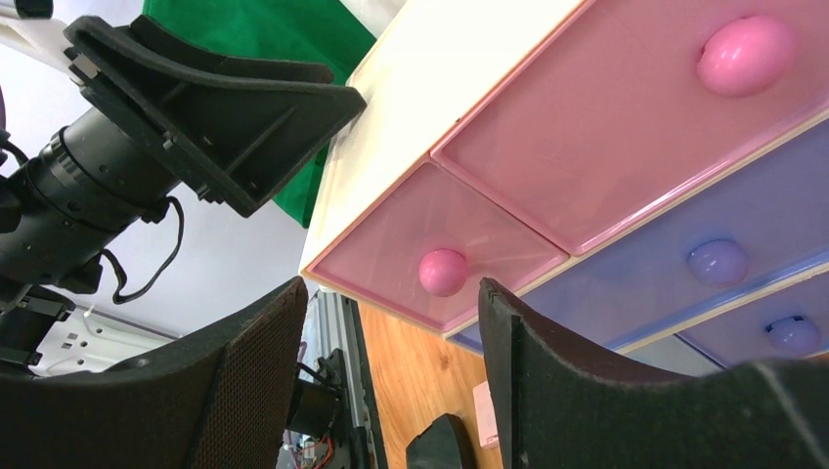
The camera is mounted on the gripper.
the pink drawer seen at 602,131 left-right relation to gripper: Right.
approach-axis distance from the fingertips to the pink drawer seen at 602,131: 2.3 centimeters.
